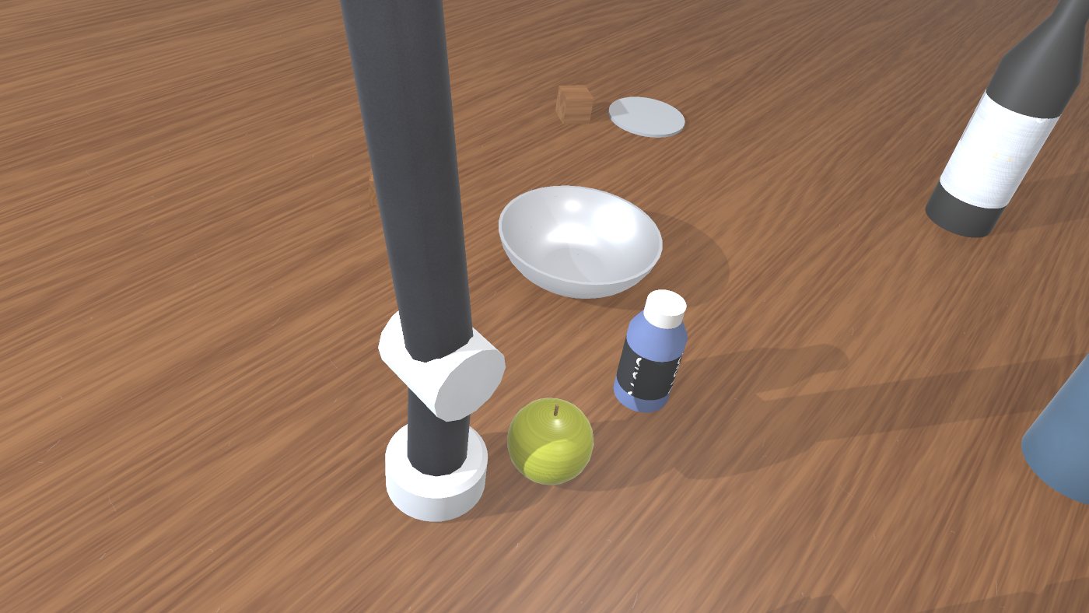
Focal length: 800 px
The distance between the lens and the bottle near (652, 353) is 60.8 centimeters.
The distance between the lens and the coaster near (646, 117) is 102.8 centimeters.
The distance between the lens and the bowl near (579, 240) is 80.7 centimeters.
